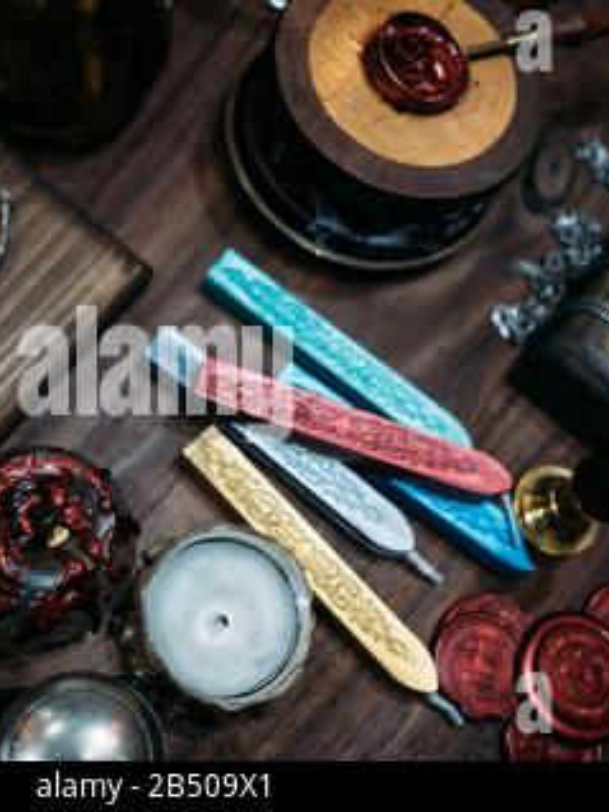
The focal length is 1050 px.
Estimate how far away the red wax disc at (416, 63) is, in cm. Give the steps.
Edges: (363, 63), (470, 63)
Actual size: about 2.9 cm
Apparent size = 470 - 363 = 107 px
Distance = focal length * actual size / apparent size = 1050 * 2.9 / 107 = 28.5 cm
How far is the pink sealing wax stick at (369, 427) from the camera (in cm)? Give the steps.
Edges: (197, 376), (511, 485)
Actual size: about 8.9 cm
Apparent size = sqrt((511 - 197)^2 + (485 - 376)^2) = 332 px
Distance = focal length * actual size / apparent size = 1050 * 8.9 / 332 = 28.1 cm
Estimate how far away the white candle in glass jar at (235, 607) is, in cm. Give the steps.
Edges: (224, 525), (224, 710)
Actual size: about 4.4 cm
Apparent size = 710 - 525 = 185 px
Distance = focal length * actual size / apparent size = 1050 * 4.4 / 185 = 25.0 cm
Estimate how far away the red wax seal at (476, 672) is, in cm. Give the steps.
Edges: (475, 611), (475, 719)
Actual size: about 2.9 cm
Apparent size = 719 - 611 = 108 px
Distance = focal length * actual size / apparent size = 1050 * 2.9 / 108 = 28.2 cm
